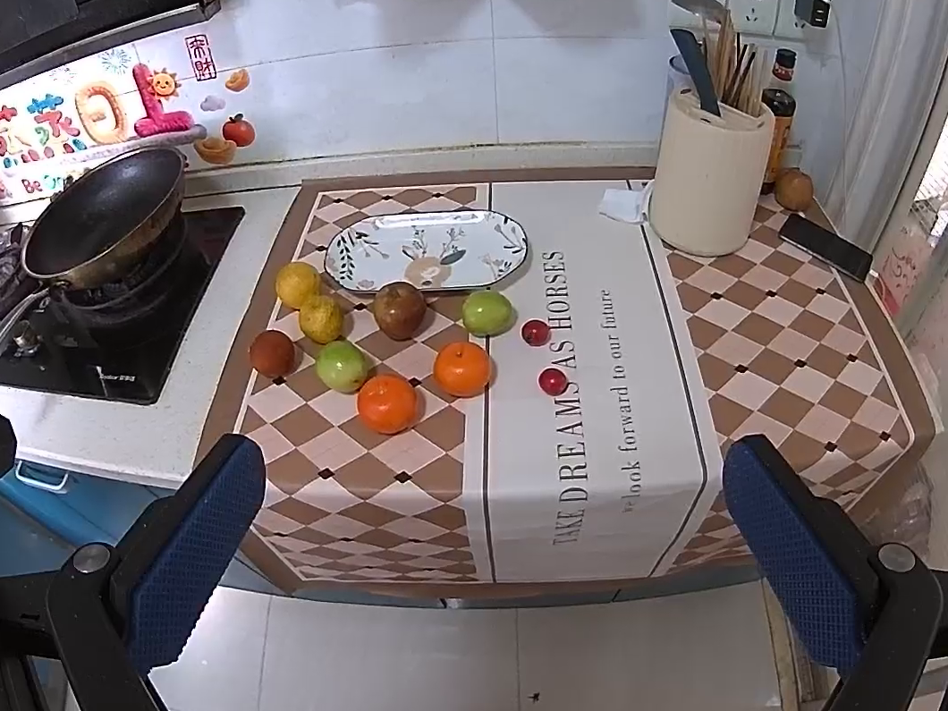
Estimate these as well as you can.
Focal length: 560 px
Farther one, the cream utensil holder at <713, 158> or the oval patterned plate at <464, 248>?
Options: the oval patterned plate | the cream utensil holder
the oval patterned plate
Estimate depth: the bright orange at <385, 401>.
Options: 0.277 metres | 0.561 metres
0.561 metres
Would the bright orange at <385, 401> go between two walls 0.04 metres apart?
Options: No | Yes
No
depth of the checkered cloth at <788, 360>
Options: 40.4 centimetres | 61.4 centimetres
61.4 centimetres
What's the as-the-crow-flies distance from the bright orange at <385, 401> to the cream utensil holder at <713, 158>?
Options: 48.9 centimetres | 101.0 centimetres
48.9 centimetres
